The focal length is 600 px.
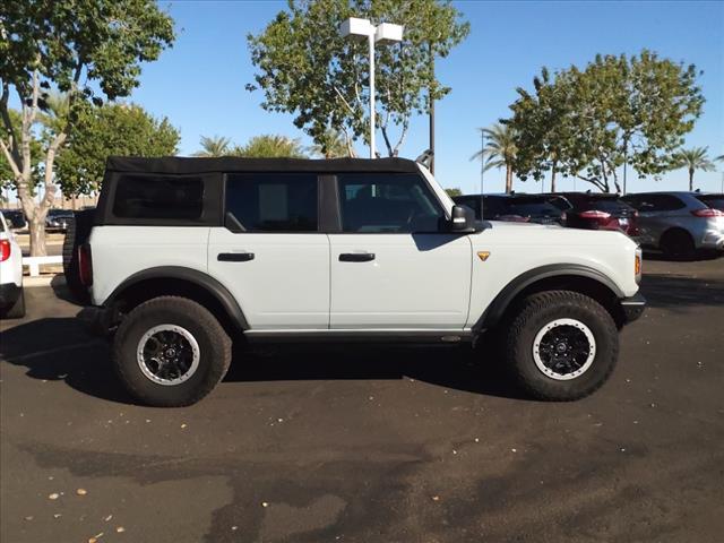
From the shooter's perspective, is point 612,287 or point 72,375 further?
point 72,375

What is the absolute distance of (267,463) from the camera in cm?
356

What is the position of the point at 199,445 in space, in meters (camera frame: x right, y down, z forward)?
(-1.03, 1.10, 3.83)

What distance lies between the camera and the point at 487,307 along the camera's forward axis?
4418 millimetres

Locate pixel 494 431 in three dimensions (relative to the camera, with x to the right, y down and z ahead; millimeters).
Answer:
(871, 1049, 3949)

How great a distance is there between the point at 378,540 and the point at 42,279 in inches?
423

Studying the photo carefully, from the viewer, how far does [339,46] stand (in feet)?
58.3

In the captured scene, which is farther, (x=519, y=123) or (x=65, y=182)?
(x=65, y=182)

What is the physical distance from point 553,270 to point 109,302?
10.5 ft

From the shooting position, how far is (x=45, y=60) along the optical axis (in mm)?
12070

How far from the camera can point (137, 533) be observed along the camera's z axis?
2834mm

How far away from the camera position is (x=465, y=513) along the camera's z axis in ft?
9.70

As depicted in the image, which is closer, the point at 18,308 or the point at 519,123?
the point at 18,308

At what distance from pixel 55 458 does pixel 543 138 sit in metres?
30.3

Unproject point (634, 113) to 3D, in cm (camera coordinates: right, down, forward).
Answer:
(1293, -750, 2864)

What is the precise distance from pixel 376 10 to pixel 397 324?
1474 centimetres

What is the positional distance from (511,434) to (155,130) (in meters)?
36.8

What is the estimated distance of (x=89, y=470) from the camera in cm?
350

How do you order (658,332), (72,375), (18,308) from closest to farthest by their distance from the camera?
(72,375) → (658,332) → (18,308)

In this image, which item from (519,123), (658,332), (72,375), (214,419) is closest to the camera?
(214,419)

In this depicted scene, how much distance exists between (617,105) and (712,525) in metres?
29.0

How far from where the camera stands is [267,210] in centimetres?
444

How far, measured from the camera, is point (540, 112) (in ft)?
100
